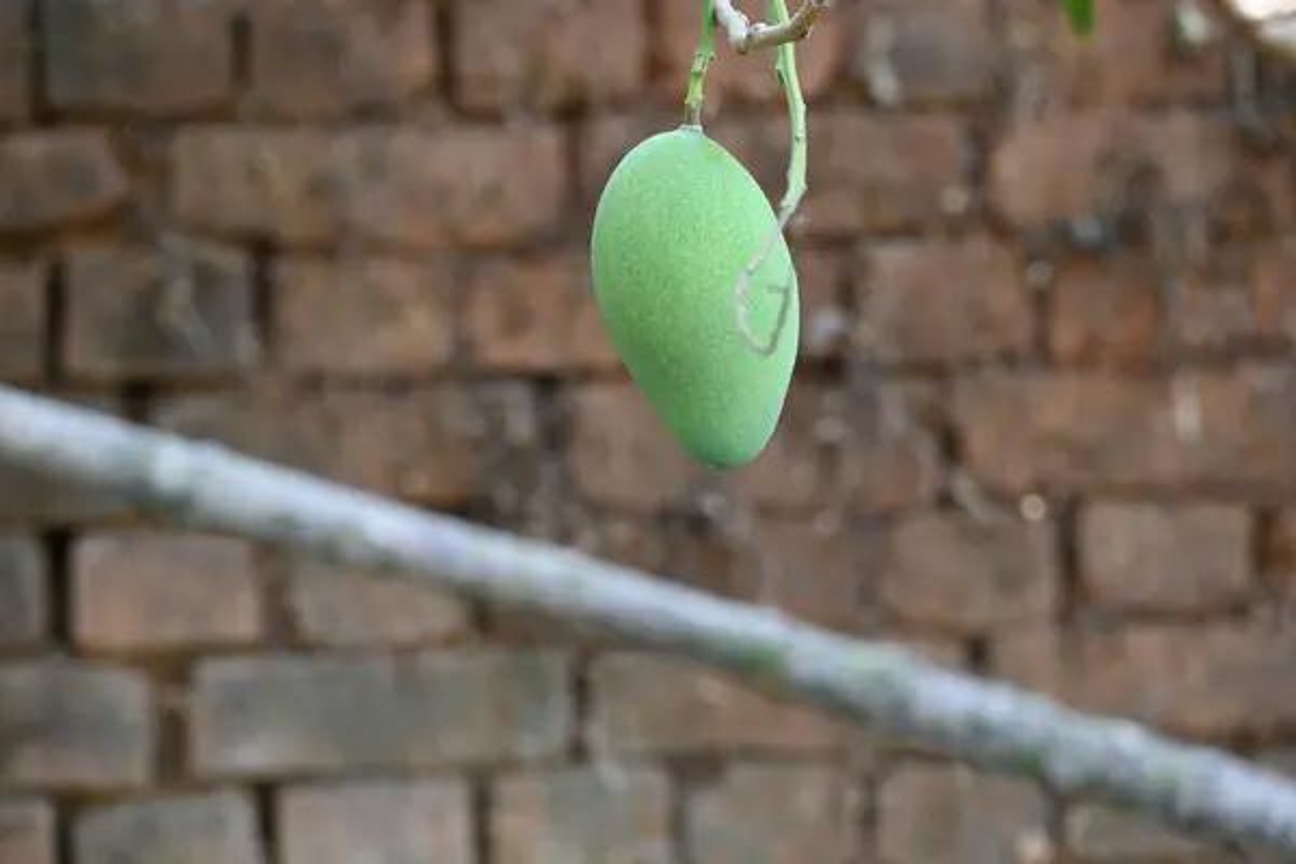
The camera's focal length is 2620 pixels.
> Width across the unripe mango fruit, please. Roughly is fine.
About 6 cm
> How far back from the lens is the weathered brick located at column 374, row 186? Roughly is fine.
About 150 cm
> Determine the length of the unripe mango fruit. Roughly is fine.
About 11 cm
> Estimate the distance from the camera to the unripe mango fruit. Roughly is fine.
About 85 cm
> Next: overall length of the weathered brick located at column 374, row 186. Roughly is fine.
About 22 cm
